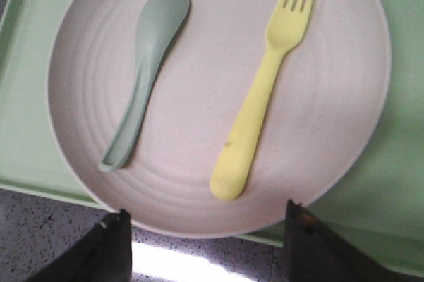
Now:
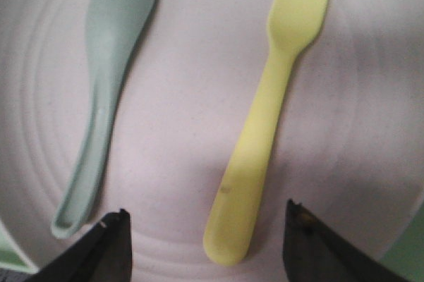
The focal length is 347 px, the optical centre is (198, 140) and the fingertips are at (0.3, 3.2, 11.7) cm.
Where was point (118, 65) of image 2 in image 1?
[157, 55]
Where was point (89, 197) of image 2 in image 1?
[127, 146]
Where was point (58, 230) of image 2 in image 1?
[103, 166]
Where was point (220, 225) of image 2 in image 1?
[223, 171]
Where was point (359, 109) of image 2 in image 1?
[329, 94]
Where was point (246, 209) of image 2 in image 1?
[243, 159]
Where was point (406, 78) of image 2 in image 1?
[361, 72]
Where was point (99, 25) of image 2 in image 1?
[147, 26]
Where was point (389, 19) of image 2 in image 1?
[350, 32]
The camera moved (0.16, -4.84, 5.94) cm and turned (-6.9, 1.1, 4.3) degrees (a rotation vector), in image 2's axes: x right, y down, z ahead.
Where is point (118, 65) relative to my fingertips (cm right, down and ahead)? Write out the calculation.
Match in image 1: (157, 55)
Lens distortion: small
Corrected for the turn = (157, 55) rotated by (6.9, -1.1, -4.3) degrees = (140, 13)
Shift in y = 13 - 65 = -52 px
Pixels from centre = 13 - 140 = -127 px
Depth = (focal length * move down - pixels from centre * move ahead) / shift = (347 * (-4.84) - (-127) * 5.94) / (-52) = (-1679.48 - (-754.38)) / (-52) = -925.1 / (-52) = 17.8 cm
Right of the camera = (x - centre x) * depth / focal length = (118 - 198) * 17.8 / 347 = -4.1 cm
Down from the camera = (y - centre y) * depth / focal length = (65 - 140) * 17.8 / 347 = -3.8 cm
From the fingertips = (right, down, depth) - fingertips = (-4.1, -3.8, 17.8) - (0.3, 3.2, 11.7) = (-4.4, -7.0, 6.1) cm
Is that point where the fingertips would close? no
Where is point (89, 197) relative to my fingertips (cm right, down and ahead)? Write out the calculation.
Match in image 1: (127, 146)
Lens distortion: small
Corrected for the turn = (127, 146) rotated by (6.9, -1.1, -4.3) degrees = (119, 110)
Shift in y = 110 - 197 = -87 px
Pixels from centre = 110 - 140 = -30 px
Depth = (focal length * move down - pixels from centre * move ahead) / shift = (347 * (-4.84) - (-30) * 5.94) / (-87) = (-1679.48 - (-178.2)) / (-87) = -1501.28 / (-87) = 17.3 cm
Right of the camera = (x - centre x) * depth / focal length = (89 - 198) * 17.3 / 347 = -5.4 cm
Down from the camera = (y - centre y) * depth / focal length = (197 - 140) * 17.3 / 347 = 2.8 cm
From the fingertips = (right, down, depth) - fingertips = (-5.4, 2.8, 17.3) - (0.3, 3.2, 11.7) = (-5.7, -0.4, 5.6) cm
Is that point where the fingertips would close? no
